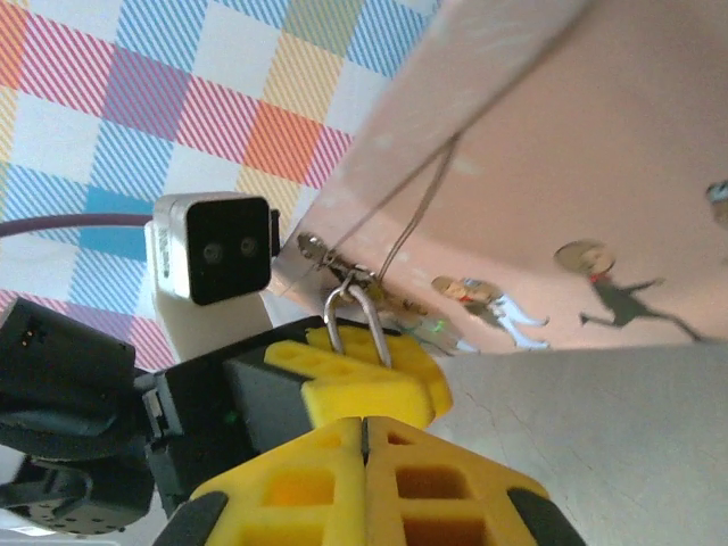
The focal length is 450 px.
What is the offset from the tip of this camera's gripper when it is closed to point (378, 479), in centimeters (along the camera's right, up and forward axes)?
(0.1, 0.5, -2.7)

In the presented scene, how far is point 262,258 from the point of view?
194 mm

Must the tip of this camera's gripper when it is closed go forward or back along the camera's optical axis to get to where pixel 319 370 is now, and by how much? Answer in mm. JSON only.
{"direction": "forward", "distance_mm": 56}

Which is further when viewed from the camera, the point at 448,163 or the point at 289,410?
the point at 289,410

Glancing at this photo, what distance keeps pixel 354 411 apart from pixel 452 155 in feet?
0.280

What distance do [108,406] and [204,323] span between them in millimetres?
73

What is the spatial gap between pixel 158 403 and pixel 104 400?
6.4cm

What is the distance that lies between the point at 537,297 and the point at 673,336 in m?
0.029

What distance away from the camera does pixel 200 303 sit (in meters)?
0.172

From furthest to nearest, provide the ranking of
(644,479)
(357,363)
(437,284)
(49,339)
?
(49,339)
(644,479)
(357,363)
(437,284)

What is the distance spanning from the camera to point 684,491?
0.164 meters

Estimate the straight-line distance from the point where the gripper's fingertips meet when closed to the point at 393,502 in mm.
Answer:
33

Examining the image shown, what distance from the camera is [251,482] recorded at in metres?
0.066

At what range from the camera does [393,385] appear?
0.139m

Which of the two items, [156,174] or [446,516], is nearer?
[446,516]

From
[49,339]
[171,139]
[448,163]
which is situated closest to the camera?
[448,163]

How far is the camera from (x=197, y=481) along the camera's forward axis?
16.0 centimetres

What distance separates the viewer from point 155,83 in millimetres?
542

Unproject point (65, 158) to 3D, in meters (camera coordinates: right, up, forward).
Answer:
(-0.365, 0.144, 0.551)

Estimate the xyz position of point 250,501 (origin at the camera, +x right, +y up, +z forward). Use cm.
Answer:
(-1.5, -3.1, 6.1)

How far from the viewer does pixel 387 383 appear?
0.139 meters

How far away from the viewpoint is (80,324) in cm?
22.0

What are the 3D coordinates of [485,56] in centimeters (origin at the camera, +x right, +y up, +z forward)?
(1.8, 3.1, 6.4)

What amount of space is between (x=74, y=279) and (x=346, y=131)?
42.4cm

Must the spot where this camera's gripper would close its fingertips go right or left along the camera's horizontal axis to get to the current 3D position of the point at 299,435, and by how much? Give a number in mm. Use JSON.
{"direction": "left", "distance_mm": 20}

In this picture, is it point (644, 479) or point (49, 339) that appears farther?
point (49, 339)

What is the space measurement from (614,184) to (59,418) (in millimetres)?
229
